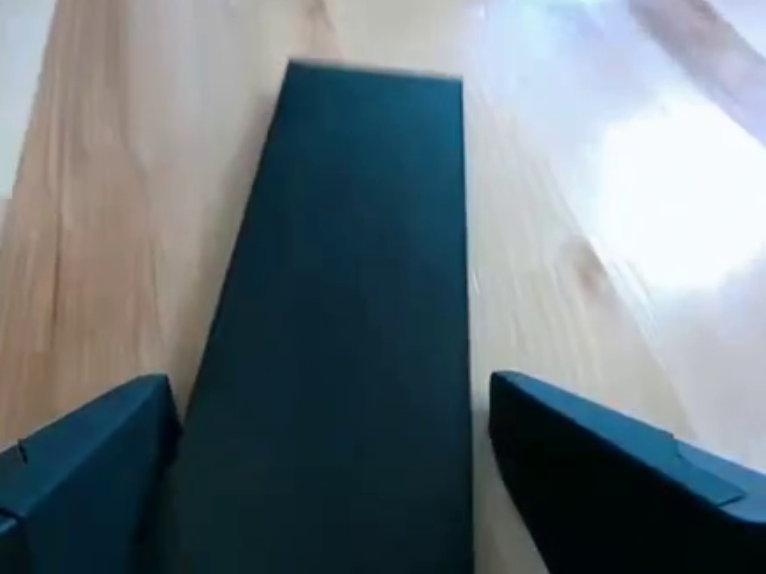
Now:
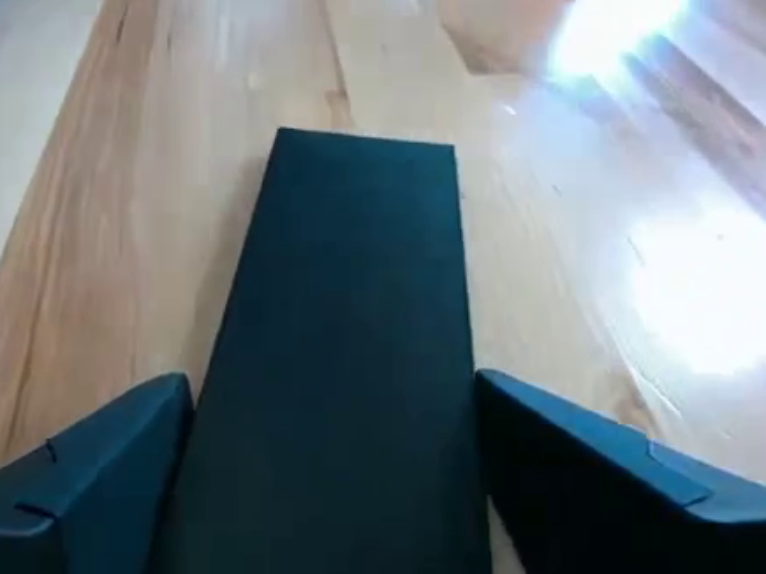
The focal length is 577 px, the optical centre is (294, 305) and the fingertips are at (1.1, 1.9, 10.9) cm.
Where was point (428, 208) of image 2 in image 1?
[434, 154]
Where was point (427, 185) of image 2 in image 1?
[434, 126]
